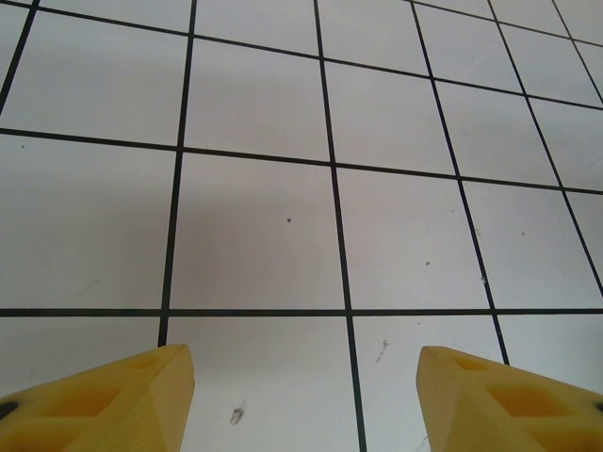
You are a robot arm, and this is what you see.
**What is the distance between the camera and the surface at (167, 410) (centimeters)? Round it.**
7

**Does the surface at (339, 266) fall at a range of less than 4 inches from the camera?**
No.

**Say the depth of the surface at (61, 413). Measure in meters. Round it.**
0.06

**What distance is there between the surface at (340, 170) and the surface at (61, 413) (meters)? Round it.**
0.21

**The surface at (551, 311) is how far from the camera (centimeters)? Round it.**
25

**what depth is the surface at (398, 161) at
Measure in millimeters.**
270

